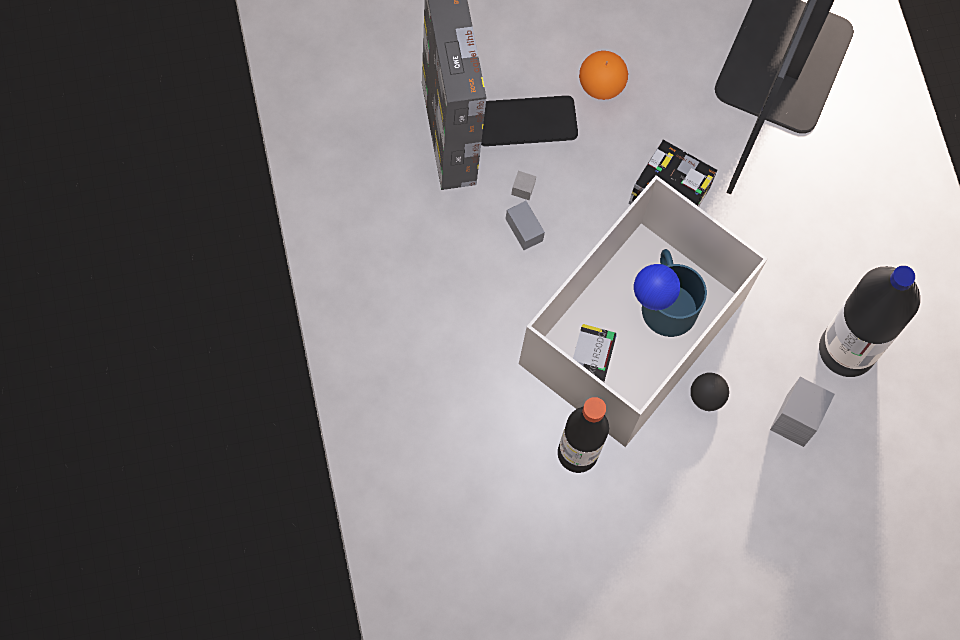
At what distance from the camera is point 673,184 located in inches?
104.74

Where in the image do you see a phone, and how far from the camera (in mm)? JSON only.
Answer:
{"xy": [529, 121], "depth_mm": 2757}

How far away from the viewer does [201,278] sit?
334.6 cm

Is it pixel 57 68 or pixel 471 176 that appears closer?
pixel 471 176

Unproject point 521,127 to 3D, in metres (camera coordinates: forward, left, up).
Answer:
(2.753, -0.064, 0.298)

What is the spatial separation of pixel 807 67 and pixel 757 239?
305 mm

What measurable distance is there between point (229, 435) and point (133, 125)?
2.148ft

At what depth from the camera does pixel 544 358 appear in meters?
2.532

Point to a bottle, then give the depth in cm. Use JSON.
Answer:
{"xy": [870, 320], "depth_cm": 243.9}

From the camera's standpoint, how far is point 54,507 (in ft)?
10.462

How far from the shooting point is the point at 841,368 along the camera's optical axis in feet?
8.618

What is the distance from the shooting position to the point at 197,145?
3436 mm

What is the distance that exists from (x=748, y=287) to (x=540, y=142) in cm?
41.3

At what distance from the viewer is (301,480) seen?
3.226 m

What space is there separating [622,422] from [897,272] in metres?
0.437

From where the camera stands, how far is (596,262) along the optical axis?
102.21 inches

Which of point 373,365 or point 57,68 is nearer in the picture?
point 373,365

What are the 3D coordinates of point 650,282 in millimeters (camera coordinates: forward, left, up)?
(2527, -242, 53)
